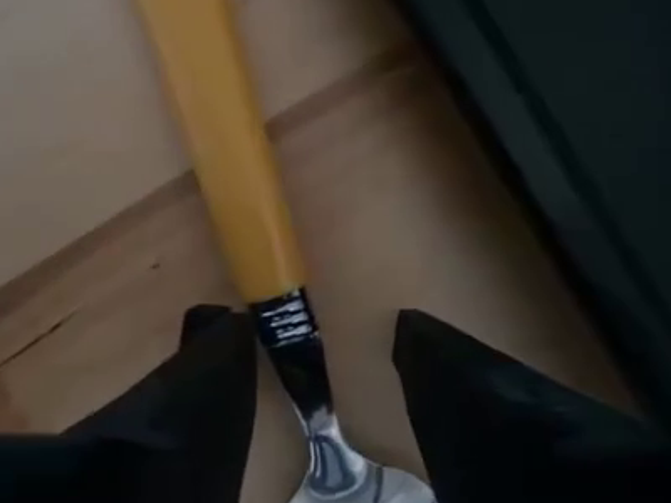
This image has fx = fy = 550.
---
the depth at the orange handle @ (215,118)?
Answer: 9.7 centimeters
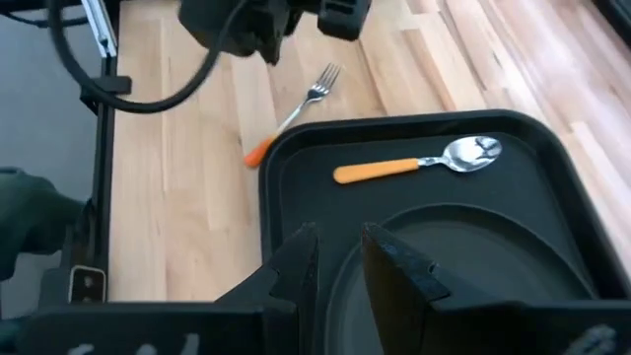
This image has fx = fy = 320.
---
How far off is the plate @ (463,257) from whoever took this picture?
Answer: 32.9 centimeters
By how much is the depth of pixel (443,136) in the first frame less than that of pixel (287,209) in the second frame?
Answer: 23.3 centimeters
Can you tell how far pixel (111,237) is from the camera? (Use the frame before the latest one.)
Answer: 10.8 centimeters
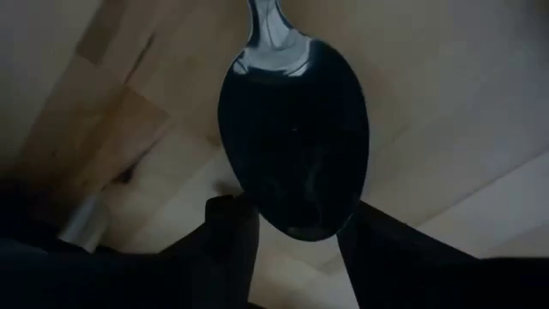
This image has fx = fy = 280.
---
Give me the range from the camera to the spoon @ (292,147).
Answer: 7.4 centimeters
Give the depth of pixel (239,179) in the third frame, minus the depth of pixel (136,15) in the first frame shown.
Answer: -2.4 centimeters
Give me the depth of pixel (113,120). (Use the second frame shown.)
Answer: 39.6 centimeters
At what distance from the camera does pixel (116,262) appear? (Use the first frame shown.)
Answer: 10.8 centimeters
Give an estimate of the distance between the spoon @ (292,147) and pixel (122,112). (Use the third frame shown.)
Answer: 5.2 centimeters
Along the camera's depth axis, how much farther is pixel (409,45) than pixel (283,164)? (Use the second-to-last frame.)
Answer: 8.8 centimeters
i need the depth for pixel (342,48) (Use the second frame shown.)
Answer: 45.2 centimeters
